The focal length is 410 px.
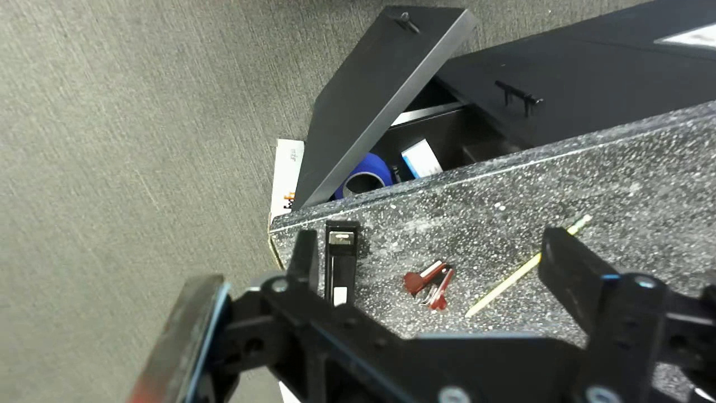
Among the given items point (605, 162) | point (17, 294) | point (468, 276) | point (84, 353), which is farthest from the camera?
point (84, 353)

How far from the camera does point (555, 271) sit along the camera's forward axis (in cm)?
15.3

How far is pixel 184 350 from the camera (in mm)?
84

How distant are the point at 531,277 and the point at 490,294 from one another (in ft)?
0.171

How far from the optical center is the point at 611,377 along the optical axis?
0.072 m

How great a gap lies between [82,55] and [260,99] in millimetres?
499

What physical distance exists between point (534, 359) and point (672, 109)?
0.538m

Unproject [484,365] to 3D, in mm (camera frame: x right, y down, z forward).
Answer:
(25, 33, 83)

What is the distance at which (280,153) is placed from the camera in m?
1.200

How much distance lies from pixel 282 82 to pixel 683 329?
1.214 metres

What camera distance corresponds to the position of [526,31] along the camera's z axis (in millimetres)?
1180

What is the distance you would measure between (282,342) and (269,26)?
118.6 cm

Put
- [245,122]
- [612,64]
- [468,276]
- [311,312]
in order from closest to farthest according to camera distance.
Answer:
[311,312], [468,276], [612,64], [245,122]

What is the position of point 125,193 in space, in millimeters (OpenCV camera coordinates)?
(-762, -29, 1341)

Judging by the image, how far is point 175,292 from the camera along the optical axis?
1.526 m

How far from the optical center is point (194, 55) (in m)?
1.174

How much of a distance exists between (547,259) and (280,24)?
1.157 meters

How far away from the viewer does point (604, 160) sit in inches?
17.40

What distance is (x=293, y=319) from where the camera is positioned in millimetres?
101

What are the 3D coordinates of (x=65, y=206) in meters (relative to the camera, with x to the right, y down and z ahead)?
(-0.960, 0.013, 1.343)

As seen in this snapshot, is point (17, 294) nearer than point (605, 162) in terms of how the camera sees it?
No

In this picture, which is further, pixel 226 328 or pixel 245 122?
pixel 245 122

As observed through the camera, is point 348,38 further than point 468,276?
Yes
